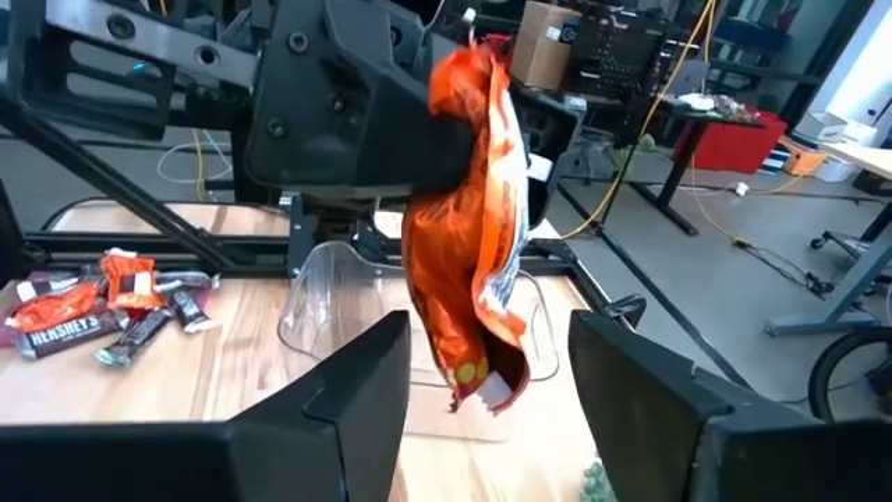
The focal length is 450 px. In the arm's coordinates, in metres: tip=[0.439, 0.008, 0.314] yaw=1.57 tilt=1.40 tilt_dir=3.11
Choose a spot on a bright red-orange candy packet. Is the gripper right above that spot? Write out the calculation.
Bright red-orange candy packet: pixel (471, 239)
Spot straight below the gripper: (499, 328)
Offset right in the image ≈ -0.012 m
Offset up in the image ≈ -0.001 m
Image right, in the arm's axes = (cos(yaw), sin(yaw)) = (cos(1.57), sin(1.57)) = (0.001, 1.000)
Image up, in the arm's axes = (-sin(yaw), cos(yaw)) = (-1.000, 0.001)
Move = offset right · image right + offset up · image up = -0.012 · (0.001, 1.000) + (-0.001) · (-1.000, 0.001) = (0.001, -0.012) m
New position = tip + move = (0.439, 0.008) + (0.001, -0.012) = (0.440, -0.004) m
Distance to move = √(0.001² + (-0.012)²) = 0.012 m
Lined up (within 0.02 m)? 0.012 < 0.02, so yes
